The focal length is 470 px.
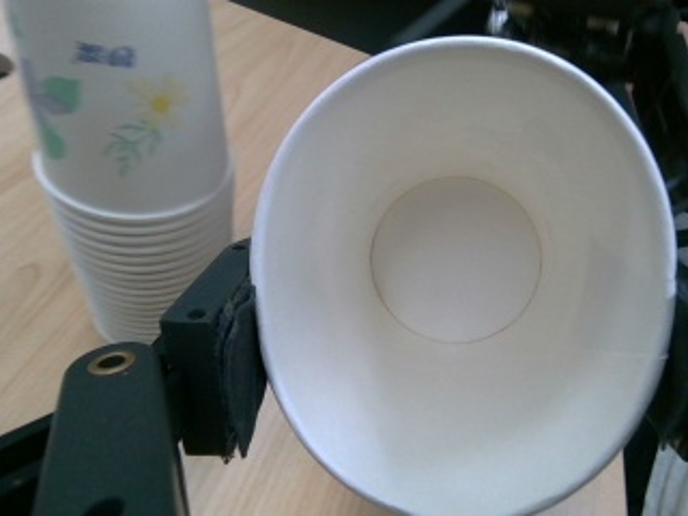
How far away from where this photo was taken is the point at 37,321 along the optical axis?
0.254 metres

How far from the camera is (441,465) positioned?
0.265 ft

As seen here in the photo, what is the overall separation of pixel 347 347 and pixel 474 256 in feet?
0.126

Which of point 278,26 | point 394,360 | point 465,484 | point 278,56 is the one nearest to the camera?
point 465,484

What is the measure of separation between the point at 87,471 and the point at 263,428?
193 millimetres

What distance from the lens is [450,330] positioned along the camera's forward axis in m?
0.113

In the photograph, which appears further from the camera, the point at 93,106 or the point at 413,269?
the point at 93,106

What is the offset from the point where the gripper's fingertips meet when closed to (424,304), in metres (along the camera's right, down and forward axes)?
(0.000, 0.004, 0.003)

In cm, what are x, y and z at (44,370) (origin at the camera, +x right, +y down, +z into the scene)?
(-14.3, 5.4, 23.7)

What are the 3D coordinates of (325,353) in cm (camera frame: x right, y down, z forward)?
(-0.3, 1.9, 9.2)

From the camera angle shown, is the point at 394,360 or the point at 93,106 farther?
the point at 93,106

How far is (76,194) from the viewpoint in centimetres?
17.6

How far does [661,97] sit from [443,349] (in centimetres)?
11.9

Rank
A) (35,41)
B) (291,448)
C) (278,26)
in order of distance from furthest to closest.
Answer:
(278,26) → (291,448) → (35,41)

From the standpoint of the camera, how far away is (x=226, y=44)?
0.476 meters

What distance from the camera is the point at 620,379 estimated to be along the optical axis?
7.7 cm

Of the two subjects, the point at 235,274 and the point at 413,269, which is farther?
the point at 413,269

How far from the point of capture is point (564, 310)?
91mm

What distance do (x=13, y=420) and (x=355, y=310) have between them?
199 millimetres

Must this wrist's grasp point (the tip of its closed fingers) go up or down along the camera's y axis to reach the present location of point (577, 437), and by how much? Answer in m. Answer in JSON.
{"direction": "down", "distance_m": 0.023}

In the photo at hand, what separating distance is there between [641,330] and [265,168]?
317mm

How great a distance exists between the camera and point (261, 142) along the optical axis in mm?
382

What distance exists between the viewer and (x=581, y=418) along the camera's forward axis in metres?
0.077

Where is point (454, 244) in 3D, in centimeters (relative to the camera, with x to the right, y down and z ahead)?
(2.7, -0.3, 11.1)

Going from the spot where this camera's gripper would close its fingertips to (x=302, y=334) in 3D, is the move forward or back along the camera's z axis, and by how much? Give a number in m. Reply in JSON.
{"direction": "back", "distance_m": 0.023}

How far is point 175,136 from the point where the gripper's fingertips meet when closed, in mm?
107

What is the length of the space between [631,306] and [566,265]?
1.7 centimetres
